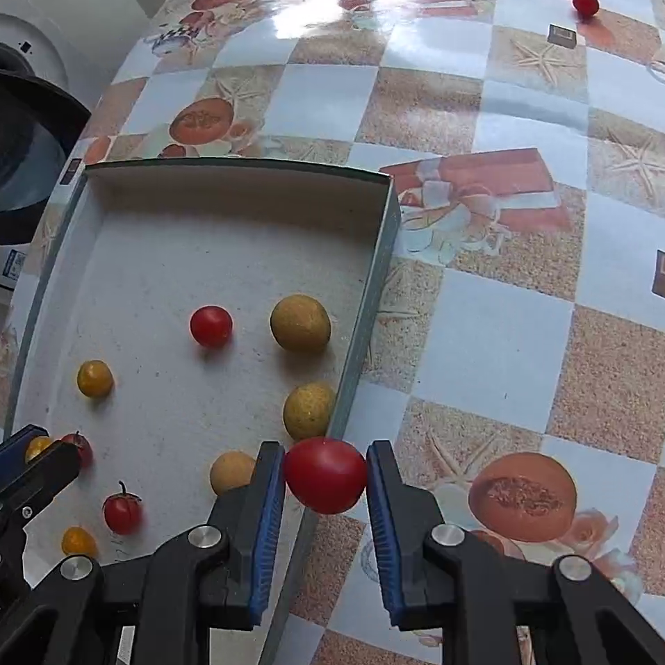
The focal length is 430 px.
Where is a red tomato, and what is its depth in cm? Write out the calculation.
Position in the image: (324, 470)
Endpoints: (297, 444), (355, 502)
Size in pixels = √((355 - 297)² + (502 - 444)²) = 82 px
Physical size ≈ 2.2 cm
Distance = focal length × physical size / size in pixels = 430 × 2.2 / 82 = 11.5 cm
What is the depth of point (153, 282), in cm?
23.8
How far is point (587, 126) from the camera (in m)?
0.183
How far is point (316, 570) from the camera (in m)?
0.189
